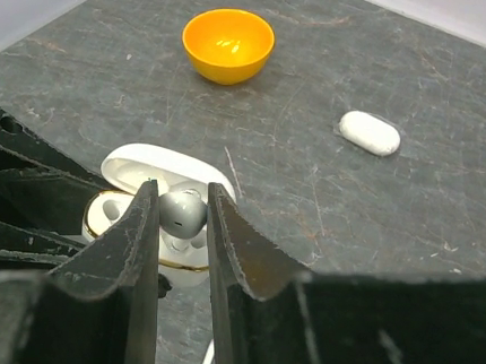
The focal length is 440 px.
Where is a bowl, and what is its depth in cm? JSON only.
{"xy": [227, 41], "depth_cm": 57.7}
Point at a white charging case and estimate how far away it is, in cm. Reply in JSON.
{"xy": [129, 165], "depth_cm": 16.5}
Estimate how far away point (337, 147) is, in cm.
50.0
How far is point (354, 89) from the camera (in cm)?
55.9
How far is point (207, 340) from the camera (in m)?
0.370
